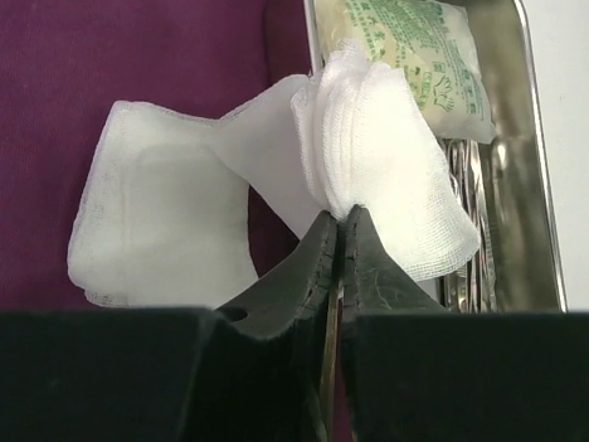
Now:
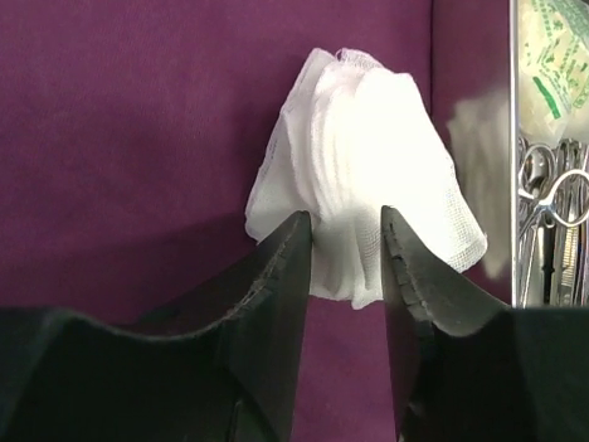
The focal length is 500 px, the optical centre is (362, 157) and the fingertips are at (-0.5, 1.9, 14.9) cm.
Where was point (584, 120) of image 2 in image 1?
[438, 119]
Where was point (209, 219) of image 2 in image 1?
[25, 277]
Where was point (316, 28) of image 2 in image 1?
[128, 78]
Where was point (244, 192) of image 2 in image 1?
[62, 245]
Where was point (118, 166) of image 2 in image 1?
out of view
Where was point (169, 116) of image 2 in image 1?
out of view
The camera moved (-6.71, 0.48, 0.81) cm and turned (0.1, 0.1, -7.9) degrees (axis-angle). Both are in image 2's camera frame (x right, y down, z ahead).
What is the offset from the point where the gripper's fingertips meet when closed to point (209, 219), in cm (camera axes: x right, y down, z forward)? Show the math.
Same point in image 1: (25, 277)
Lens distortion: small
Corrected for the turn = (25, 277) rotated by (-0.1, -0.1, 7.9) degrees = (10, 230)
Disparity in x = 10 - 209 = -199 px
Pixels from centre = 10 - 362 = -352 px
Depth = (focal length * move right - pixels from centre * move ahead) / disparity = (500 * (-6.71) - (-352) * 0.81) / (-199) = (-3355 - (-285.12)) / (-199) = -3069.88 / (-199) = 15.4 cm
Right of the camera = (x - centre x) * depth / focal length = (209 - 362) * 15.4 / 500 = -4.7 cm
Down from the camera = (y - centre y) * depth / focal length = (219 - 157) * 15.4 / 500 = 1.9 cm
From the fingertips = (right, down, depth) - fingertips = (-4.7, 1.9, 15.4) - (-0.5, 1.9, 14.9) = (-4.2, 0.0, 0.5) cm
Between the fingers? maybe
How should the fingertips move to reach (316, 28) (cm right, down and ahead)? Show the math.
Same point in image 1: (128, 78)
Lens distortion: small
Corrected for the turn = (128, 78) rotated by (-0.1, -0.1, 7.9) degrees = (140, 47)
Disparity in x = 140 - 316 = -176 px
Pixels from centre = 140 - 362 = -222 px
Depth = (focal length * move right - pixels from centre * move ahead) / disparity = (500 * (-6.71) - (-222) * 0.81) / (-176) = (-3355 - (-179.82)) / (-176) = -3175.18 / (-176) = 18.0 cm
Right of the camera = (x - centre x) * depth / focal length = (316 - 362) * 18.0 / 500 = -1.7 cm
Down from the camera = (y - centre y) * depth / focal length = (28 - 157) * 18.0 / 500 = -4.6 cm
From the fingertips = (right, down, depth) - fingertips = (-1.7, -4.6, 18.0) - (-0.5, 1.9, 14.9) = (-1.2, -6.5, 3.1) cm
Between the fingers? no
